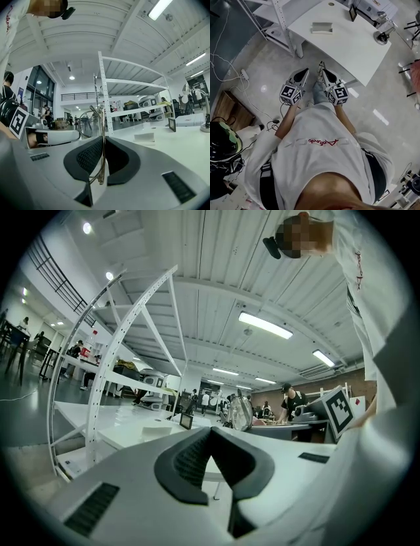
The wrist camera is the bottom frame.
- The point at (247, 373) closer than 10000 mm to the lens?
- yes
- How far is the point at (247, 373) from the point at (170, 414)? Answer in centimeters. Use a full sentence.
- The point at (247, 373) and the point at (170, 414) sit about 392.2 cm from each other.
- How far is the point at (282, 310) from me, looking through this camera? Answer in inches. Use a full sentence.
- The z-distance from the camera to the point at (282, 310) is 53.9 in.
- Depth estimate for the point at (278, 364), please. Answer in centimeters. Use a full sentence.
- The camera is separated from the point at (278, 364) by 332.7 cm.
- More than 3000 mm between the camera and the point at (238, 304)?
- no
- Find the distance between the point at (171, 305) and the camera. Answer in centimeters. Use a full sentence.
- From the lens, the point at (171, 305) is about 86.0 cm away.
